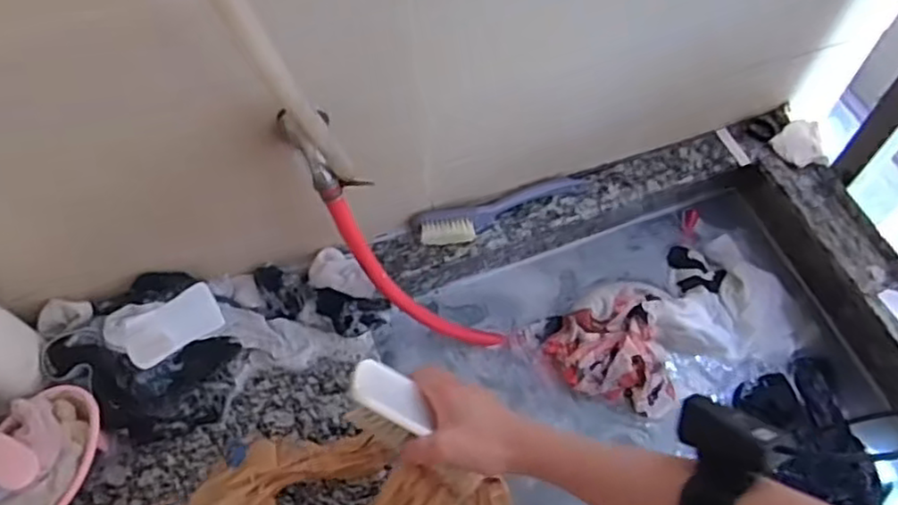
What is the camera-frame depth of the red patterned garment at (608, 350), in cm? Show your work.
Edges: (540, 351), (665, 351)
Physical span parallel to the image plane ≈ 15.6 cm
Span in pixels = 665 - 540 = 125 px
Focal length ≈ 700 px
Distance = focal length * physical span / span in pixels = 700 * 15.6 / 125 = 87.4 cm
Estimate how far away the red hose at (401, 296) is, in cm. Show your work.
Edges: (325, 201), (492, 346)
Physical span parallel to the image plane ≈ 24.7 cm
Span in pixels = sqrt((492 - 325)^2 + (346 - 201)^2) = 221 px
Distance = focal length * physical span / span in pixels = 700 * 24.7 / 221 = 78.2 cm
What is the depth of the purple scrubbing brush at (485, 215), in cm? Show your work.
Edges: (411, 227), (587, 182)
Physical span parallel to the image plane ≈ 21.9 cm
Span in pixels = sqrt((587 - 411)^2 + (227 - 182)^2) = 182 px
Distance = focal length * physical span / span in pixels = 700 * 21.9 / 182 = 84.2 cm
